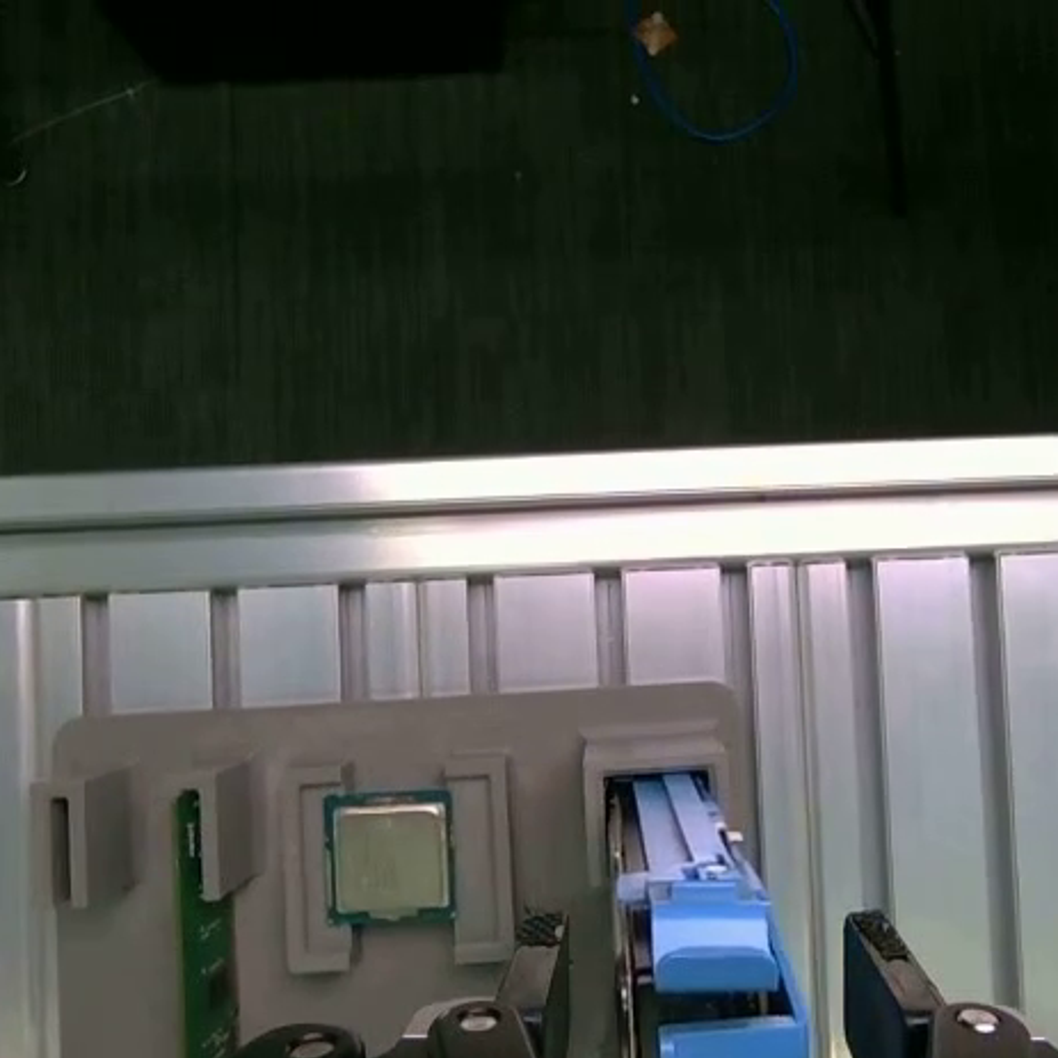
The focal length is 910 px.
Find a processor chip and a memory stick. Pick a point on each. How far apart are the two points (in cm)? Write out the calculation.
Processor chip: pixel (389, 858), depth ≈ 25.6 cm
Memory stick: pixel (202, 960), depth ≈ 24.8 cm
Offset in the image plane ≈ 5.6 cm
Depth offset = 25.6 − 24.8 = 0.8 cm
Distance = √(offset in the image plane² + depth offset²) = √(5.6² + 0.8²) = 5.7 cm
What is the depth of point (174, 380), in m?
1.082
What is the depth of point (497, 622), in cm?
28.1
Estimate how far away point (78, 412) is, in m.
1.078
